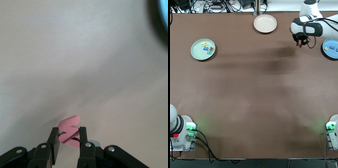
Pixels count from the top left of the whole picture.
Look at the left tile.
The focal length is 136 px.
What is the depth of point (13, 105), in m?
0.214
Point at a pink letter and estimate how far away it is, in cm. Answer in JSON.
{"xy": [68, 130], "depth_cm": 15.2}
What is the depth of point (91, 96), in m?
0.227
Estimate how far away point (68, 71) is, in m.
0.215
